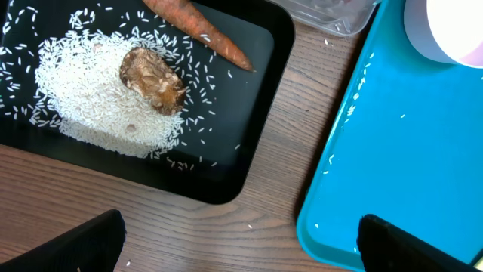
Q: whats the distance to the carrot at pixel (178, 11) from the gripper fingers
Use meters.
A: Around 0.196 meters.
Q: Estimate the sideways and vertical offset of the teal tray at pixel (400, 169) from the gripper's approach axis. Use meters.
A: Right by 0.183 meters; down by 0.085 meters.
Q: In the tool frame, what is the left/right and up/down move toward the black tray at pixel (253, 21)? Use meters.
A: Right by 0.012 meters; up by 0.068 meters.
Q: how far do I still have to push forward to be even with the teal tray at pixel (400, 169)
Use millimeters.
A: Around 166 millimeters.
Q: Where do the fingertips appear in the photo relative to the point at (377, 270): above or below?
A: Above.
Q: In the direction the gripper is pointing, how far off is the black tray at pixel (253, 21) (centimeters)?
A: Around 19.3 centimeters.
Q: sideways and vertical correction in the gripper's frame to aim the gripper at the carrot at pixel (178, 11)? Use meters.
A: Left by 0.056 meters; up by 0.077 meters.
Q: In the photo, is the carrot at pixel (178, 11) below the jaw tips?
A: No.
